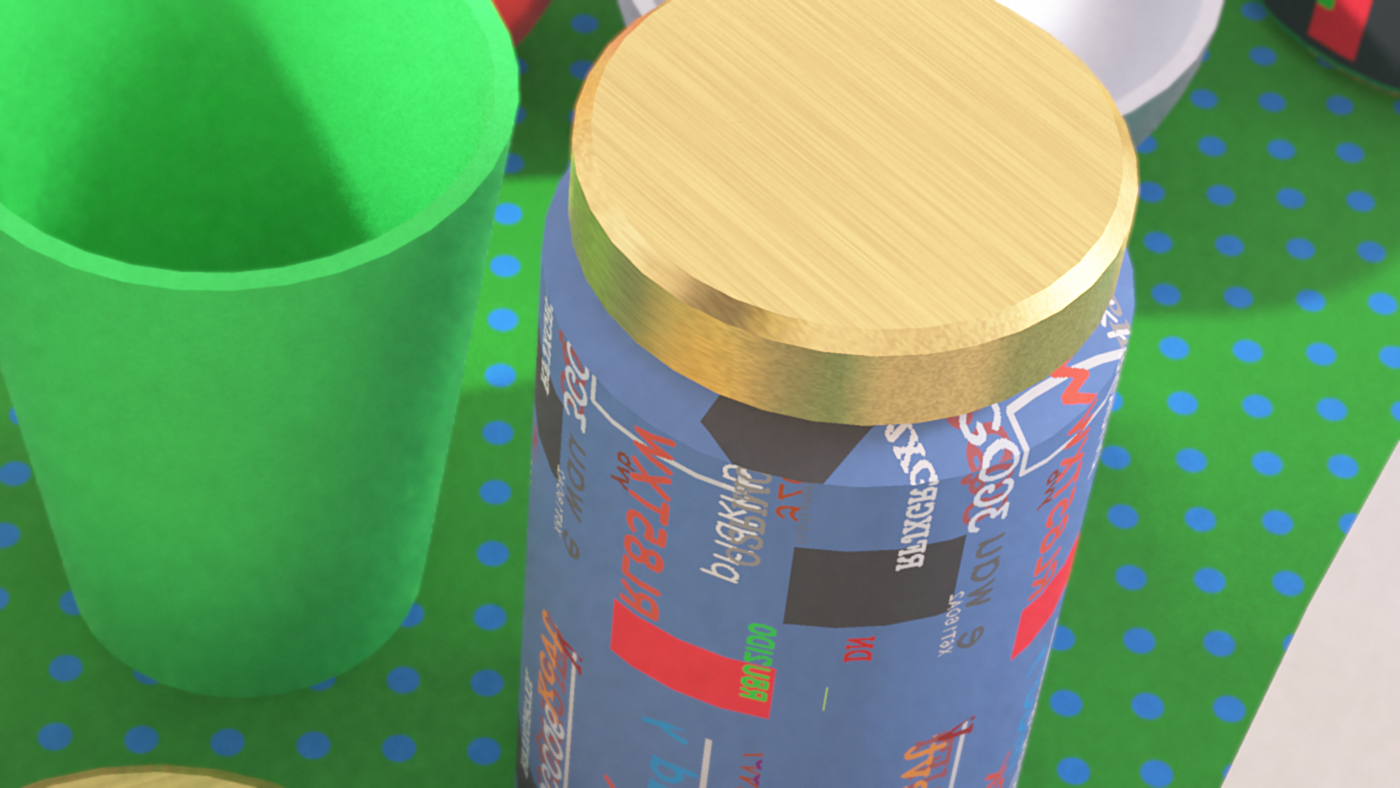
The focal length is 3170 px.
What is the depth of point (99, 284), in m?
0.381
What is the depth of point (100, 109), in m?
0.440
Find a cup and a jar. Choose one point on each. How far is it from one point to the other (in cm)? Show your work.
Cup: pixel (256, 392), depth ≈ 39.7 cm
Jar: pixel (817, 395), depth ≈ 33.8 cm
Gap in the image plane ≈ 6.8 cm
Depth gap = 39.7 − 33.8 = 5.9 cm
Distance = √(gap in the image plane² + depth gap²) = √(6.8² + 5.9²) = 9.0 cm
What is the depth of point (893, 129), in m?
0.354
